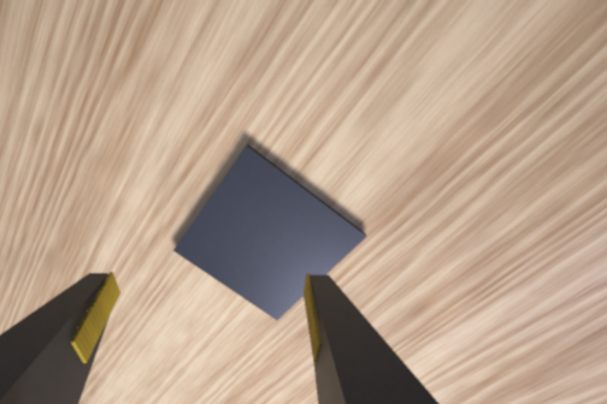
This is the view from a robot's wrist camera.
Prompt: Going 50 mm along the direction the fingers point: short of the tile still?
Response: Yes

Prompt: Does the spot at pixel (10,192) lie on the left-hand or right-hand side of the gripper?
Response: To bring the tool in line with the spot at pixel (10,192), nudge it left.

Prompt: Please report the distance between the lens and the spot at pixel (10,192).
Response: In this image, the depth of the spot at pixel (10,192) is roughly 247 mm.

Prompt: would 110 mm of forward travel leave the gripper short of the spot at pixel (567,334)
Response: No

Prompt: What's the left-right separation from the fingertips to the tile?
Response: Laterally, the tile lies away from the gripper tips by 22 mm right.

